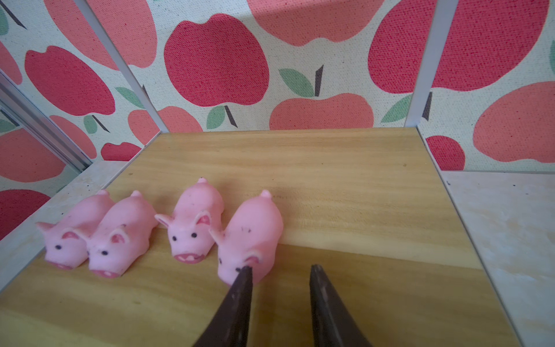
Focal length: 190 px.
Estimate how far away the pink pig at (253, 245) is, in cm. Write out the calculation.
Physical span ≈ 3.2 cm
Edge pixels: (231, 218), (271, 268)
Span in the image = √((271 − 231)² + (268 − 218)²) = 64 px
Distance from the camera = focal length × physical span ÷ span in the image = 190 × 3.2 ÷ 64 = 9.5 cm
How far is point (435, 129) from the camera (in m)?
0.323
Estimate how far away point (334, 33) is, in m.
0.270
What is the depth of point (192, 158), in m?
0.200
